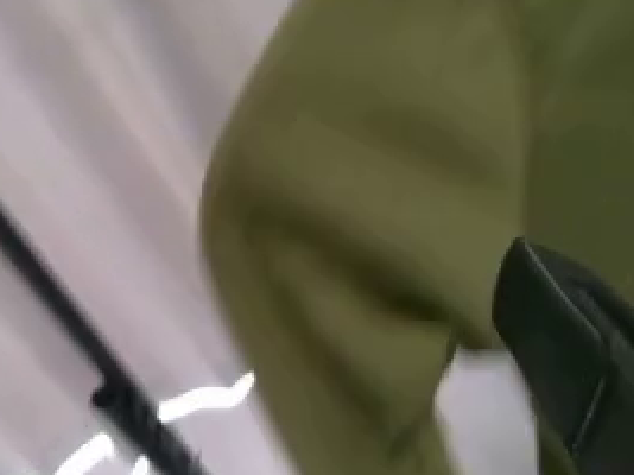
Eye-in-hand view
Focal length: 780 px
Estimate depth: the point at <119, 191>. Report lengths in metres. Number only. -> 1.19
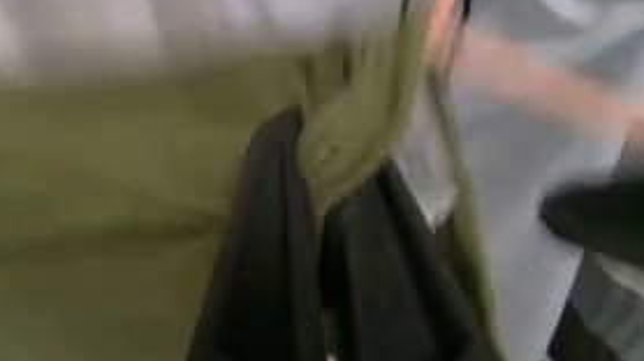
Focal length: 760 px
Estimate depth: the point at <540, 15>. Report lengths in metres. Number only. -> 0.53
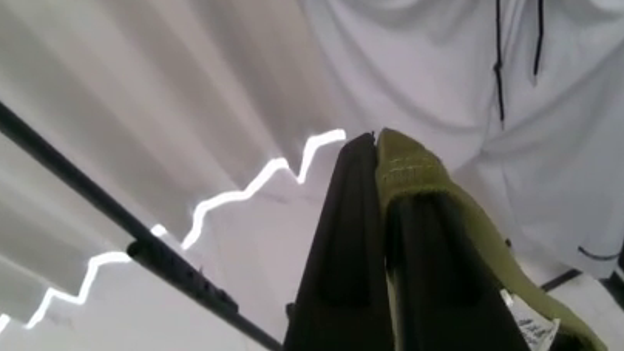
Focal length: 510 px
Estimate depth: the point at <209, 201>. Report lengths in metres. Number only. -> 1.59
